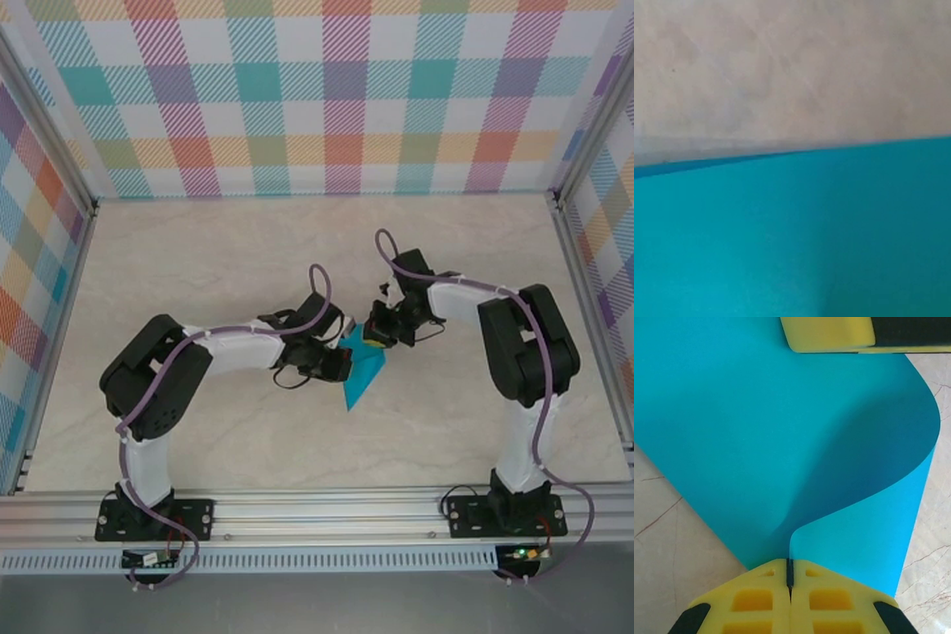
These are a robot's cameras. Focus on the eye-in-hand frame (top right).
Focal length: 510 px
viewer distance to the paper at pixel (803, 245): 83 millimetres
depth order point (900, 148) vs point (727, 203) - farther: Point (727, 203)
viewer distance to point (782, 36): 72 millimetres
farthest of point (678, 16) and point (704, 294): Point (704, 294)
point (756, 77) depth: 78 millimetres
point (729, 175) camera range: 87 millimetres
